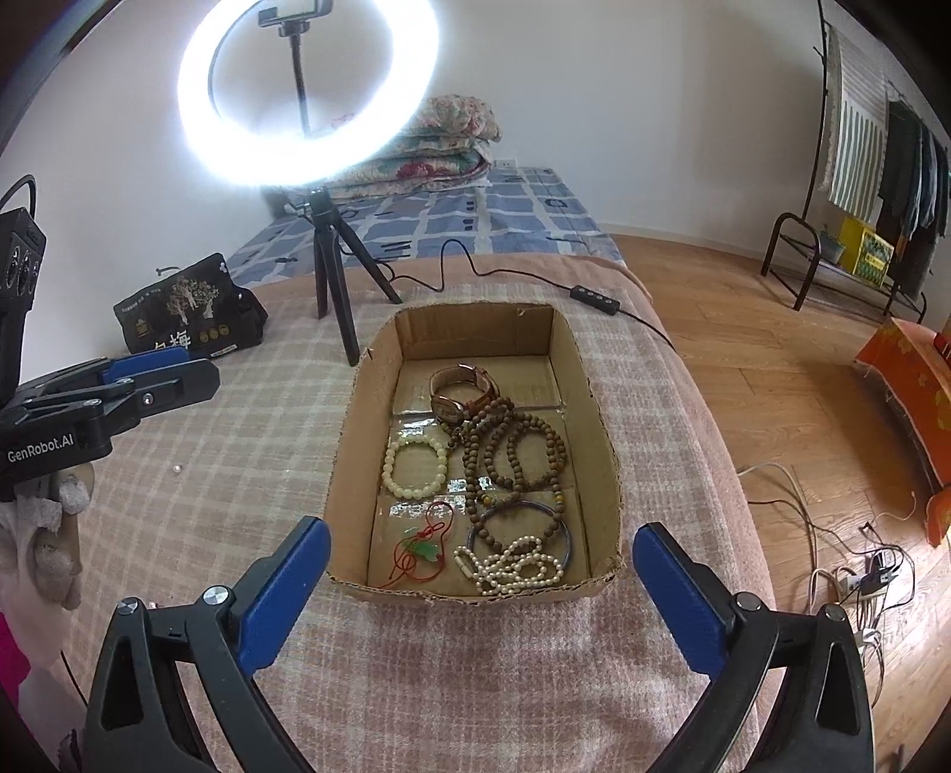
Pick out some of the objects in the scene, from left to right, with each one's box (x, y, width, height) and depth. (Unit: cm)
- black plastic bag: [114, 253, 153, 104], 37.7 cm
- black tripod: [279, 20, 123, 346], 34.4 cm
- cardboard box: [324, 303, 298, 301], 37.3 cm
- red string necklace: [380, 500, 75, 89], 23.8 cm
- brown wristwatch: [430, 363, 69, 63], 30.7 cm
- brown wooden bead necklace: [448, 397, 119, 156], 31.4 cm
- white pearl necklace: [454, 536, 110, 60], 22.1 cm

